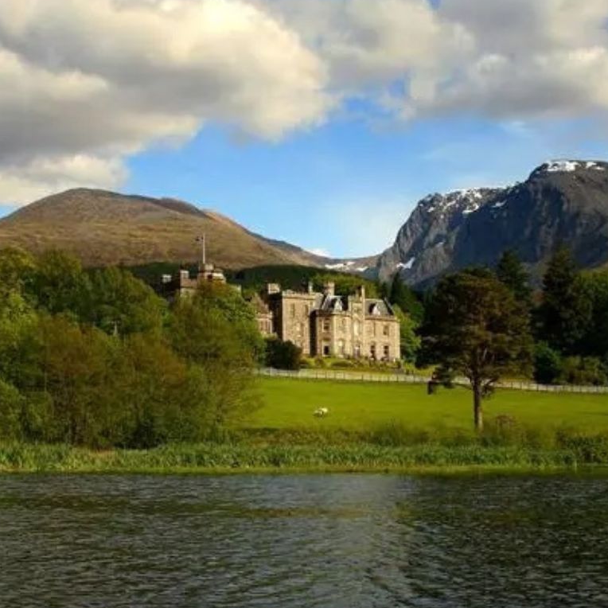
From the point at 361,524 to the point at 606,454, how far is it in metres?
39.5

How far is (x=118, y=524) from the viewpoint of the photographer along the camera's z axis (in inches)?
1636

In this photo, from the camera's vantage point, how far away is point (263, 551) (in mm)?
34157

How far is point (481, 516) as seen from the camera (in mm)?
43559

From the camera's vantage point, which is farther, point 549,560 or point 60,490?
point 60,490

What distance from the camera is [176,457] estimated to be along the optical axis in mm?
71450

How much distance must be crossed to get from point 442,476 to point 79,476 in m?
21.8

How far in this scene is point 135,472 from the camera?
68308mm

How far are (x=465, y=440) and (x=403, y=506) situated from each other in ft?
99.2

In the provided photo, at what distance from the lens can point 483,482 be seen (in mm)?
59986

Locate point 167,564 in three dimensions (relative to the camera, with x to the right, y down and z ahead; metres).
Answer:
(-4.03, 7.71, 31.82)

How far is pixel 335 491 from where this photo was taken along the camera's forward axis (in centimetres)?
5462

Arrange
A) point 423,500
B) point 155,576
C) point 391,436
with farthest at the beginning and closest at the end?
point 391,436
point 423,500
point 155,576

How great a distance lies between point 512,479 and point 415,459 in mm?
10042

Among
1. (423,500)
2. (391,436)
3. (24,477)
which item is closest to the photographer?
(423,500)

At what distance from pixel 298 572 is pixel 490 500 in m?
21.5

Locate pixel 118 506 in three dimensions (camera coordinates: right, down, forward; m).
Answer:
(-8.20, 8.99, 47.74)

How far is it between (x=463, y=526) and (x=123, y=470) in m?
33.7

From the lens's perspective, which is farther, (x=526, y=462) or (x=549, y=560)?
(x=526, y=462)

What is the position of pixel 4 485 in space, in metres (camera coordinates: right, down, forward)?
(-16.04, 9.70, 57.78)

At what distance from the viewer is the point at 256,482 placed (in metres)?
60.2

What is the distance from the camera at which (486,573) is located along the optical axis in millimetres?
30089

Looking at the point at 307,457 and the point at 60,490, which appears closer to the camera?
the point at 60,490
